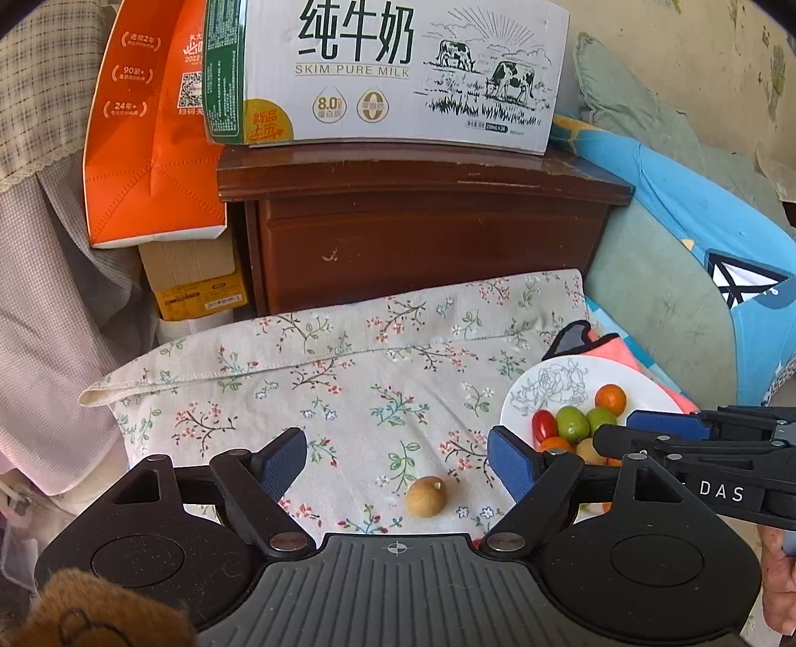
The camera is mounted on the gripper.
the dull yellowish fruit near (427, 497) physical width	3 cm.
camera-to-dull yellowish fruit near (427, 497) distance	22 cm.
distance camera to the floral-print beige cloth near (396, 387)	33 cm.
